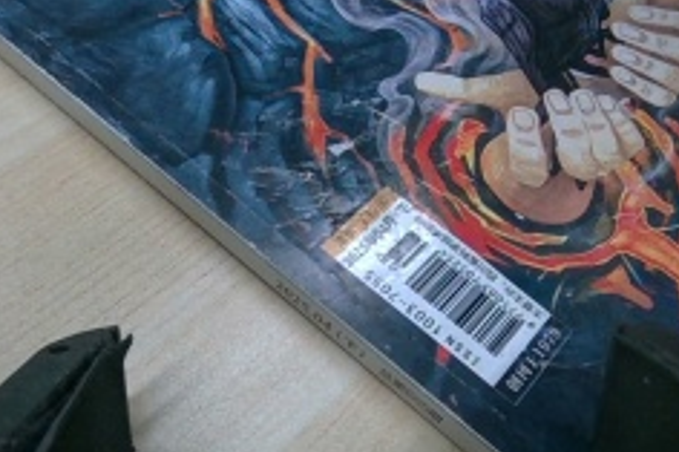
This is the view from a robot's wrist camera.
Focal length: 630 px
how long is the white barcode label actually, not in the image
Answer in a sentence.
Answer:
I'd put the white barcode label at 3.9 cm.
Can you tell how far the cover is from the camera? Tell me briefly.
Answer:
Depth: 13.0 cm.
